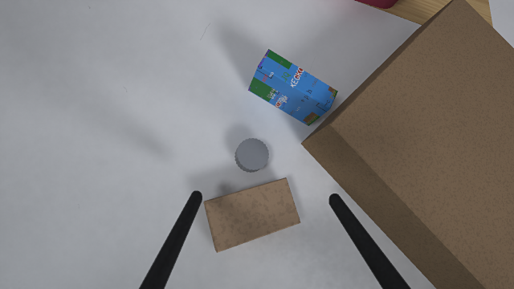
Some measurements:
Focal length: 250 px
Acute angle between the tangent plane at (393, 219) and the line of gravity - 0 deg
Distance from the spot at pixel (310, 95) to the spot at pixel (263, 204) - 86 millimeters
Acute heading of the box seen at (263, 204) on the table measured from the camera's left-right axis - 17 deg
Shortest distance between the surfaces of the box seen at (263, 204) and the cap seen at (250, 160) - 12 millimeters
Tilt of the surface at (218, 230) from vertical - 90 deg
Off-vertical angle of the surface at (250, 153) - 90 deg
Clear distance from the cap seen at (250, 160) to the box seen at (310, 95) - 39 millimeters
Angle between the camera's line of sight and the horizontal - 69 deg
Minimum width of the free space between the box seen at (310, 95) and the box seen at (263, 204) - 56 millimeters
